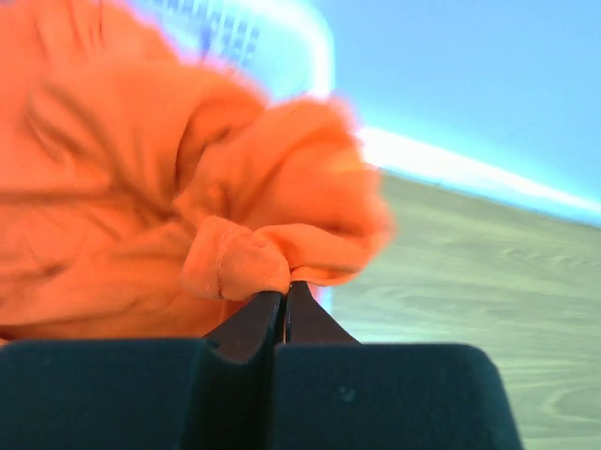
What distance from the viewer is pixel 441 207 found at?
0.46 meters

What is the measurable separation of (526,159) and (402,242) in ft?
0.61

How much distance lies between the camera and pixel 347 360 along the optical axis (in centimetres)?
3.2

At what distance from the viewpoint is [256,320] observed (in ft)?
0.29

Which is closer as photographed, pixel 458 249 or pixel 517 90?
pixel 517 90

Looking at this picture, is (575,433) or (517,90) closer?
(517,90)

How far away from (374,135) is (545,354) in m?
0.34

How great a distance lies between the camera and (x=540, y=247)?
50.9 cm

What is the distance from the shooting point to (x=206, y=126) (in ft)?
0.64

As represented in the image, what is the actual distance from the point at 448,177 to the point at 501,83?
15.0 centimetres

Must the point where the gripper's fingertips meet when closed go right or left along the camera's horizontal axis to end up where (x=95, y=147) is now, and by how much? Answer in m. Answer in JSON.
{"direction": "left", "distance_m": 0.106}

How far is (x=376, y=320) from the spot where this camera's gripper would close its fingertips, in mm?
250

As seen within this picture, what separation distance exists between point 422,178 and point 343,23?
0.23 meters

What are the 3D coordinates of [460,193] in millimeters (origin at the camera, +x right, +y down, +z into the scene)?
(207, -48, 482)

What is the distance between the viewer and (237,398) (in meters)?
0.05

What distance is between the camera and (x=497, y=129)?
15.40 inches

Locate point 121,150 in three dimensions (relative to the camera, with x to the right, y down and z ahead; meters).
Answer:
(-0.096, -0.042, 0.193)

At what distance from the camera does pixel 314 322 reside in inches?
3.49

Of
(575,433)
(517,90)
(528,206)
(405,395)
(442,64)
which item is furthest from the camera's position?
(528,206)

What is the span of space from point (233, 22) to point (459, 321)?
1.231 ft

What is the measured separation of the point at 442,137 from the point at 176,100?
314mm

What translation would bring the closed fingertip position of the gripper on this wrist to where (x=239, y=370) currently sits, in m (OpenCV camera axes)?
(-0.002, 0.001, -0.106)

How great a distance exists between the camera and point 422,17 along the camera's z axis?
0.28 meters

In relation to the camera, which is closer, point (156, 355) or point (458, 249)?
point (156, 355)

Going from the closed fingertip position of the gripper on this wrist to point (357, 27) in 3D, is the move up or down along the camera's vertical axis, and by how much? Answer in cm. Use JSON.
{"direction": "up", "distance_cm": 17.7}

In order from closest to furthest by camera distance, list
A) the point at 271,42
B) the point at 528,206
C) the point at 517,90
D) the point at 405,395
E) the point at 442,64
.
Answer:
the point at 405,395, the point at 271,42, the point at 442,64, the point at 517,90, the point at 528,206

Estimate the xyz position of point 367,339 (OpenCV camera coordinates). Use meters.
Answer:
(0.064, 0.108, 0.363)
